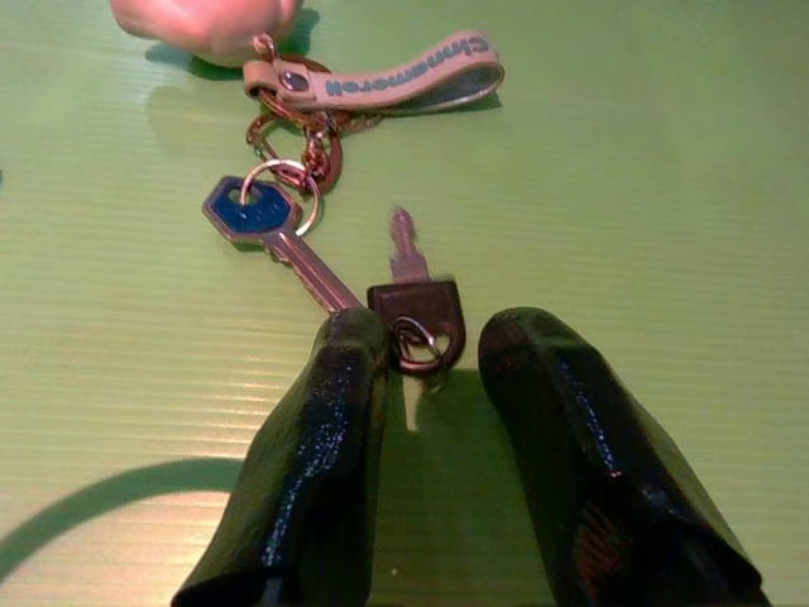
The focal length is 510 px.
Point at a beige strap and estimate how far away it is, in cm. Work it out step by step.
Position in the image: (459, 70)
Opposite edges: (275, 95), (499, 64)
Span in pixels = √((499 − 275)² + (95 − 64)²) = 226 px
True span ≈ 6.2 cm
Depth = focal length × true span ÷ span in pixels = 510 × 6.2 ÷ 226 = 14.0 cm
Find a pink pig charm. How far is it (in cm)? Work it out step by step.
Position in the image: (215, 30)
Opposite edges: (129, 33), (288, 33)
Span in pixels = 288 − 129 = 159 px
True span ≈ 4.4 cm
Depth = focal length × true span ÷ span in pixels = 510 × 4.4 ÷ 159 = 14.1 cm
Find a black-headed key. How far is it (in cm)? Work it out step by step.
Position in the image: (420, 309)
Opposite edges: (376, 311), (440, 279)
Span in pixels = √((440 − 376)² + (311 − 279)²) = 72 px
True span ≈ 1.7 cm
Depth = focal length × true span ÷ span in pixels = 510 × 1.7 ÷ 72 = 12.0 cm
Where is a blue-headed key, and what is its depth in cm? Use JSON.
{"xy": [266, 221], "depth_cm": 12.1}
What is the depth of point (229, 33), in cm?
13.6
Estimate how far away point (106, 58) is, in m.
0.15
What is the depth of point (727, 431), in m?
0.11
